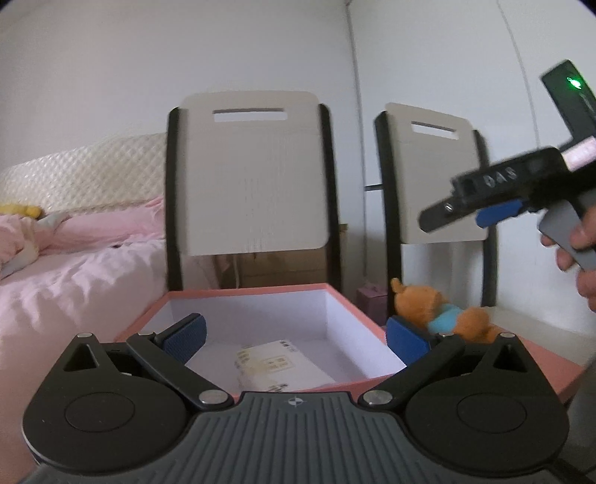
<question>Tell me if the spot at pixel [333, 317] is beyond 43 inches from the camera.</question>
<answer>nope</answer>
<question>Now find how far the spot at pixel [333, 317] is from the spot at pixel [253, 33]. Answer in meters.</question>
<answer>1.602 meters</answer>
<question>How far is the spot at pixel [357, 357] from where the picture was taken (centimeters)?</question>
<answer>38.2 centimeters</answer>
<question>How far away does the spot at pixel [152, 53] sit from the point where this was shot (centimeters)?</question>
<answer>114.5 centimeters</answer>
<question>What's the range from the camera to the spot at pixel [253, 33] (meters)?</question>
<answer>1.246 meters</answer>
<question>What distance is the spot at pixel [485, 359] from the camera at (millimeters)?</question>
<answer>68 millimeters</answer>
